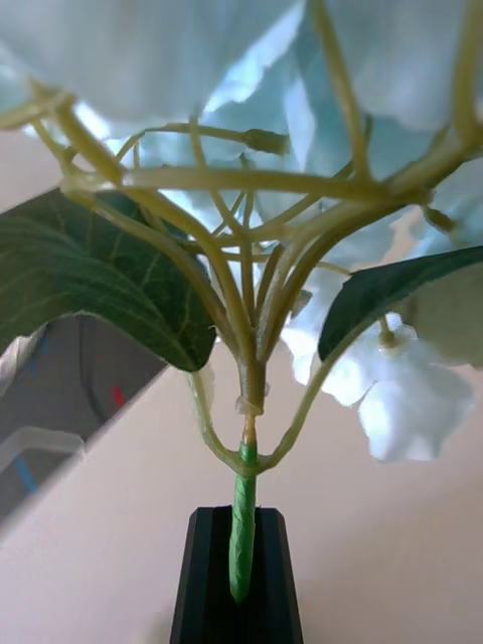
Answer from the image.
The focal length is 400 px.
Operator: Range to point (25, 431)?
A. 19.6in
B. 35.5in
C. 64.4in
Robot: A. 19.6in
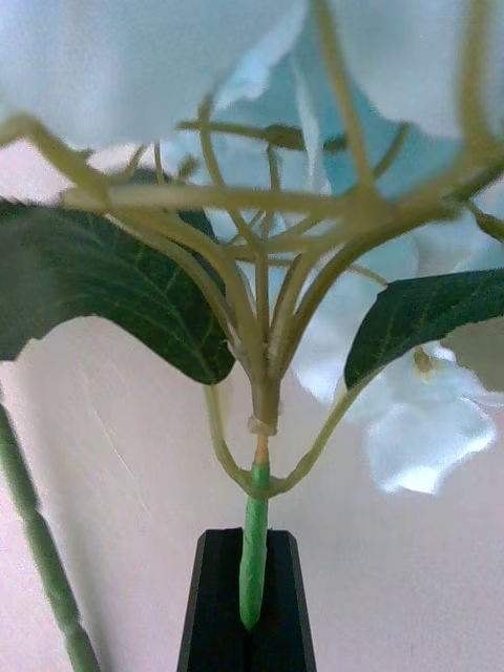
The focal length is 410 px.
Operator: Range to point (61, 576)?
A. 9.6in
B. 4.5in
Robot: B. 4.5in
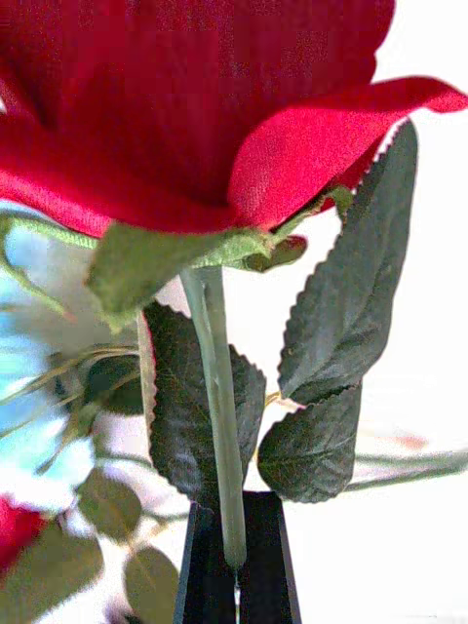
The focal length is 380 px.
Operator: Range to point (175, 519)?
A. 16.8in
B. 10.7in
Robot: B. 10.7in
